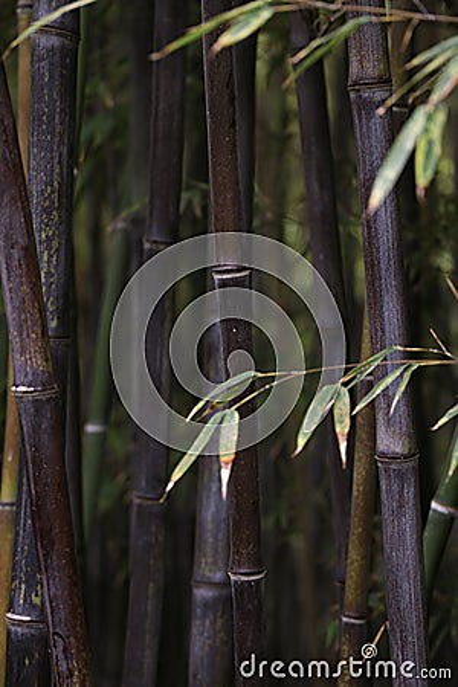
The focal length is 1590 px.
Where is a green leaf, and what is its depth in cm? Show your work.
Position in the image: (397, 158)
Edges: (370, 212), (425, 106)
Span in pixels = √((425 − 370)² + (212 − 106)²) = 119 px
Real span ≈ 7.9 cm
Distance = focal length × real span / span in pixels = 1590 × 7.9 / 119 = 105.6 cm
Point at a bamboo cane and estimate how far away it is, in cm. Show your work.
Position in the image: (322, 240)
Edges: (304, 11), (341, 602)
Span in pixels = √((341 − 304)² + (602 − 11)²) = 592 px
Real span ≈ 59.6 cm
Distance = focal length × real span / span in pixels = 1590 × 59.6 / 592 = 160.1 cm
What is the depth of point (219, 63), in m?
1.352
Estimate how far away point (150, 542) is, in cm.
171.1
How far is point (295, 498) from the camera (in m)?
2.373
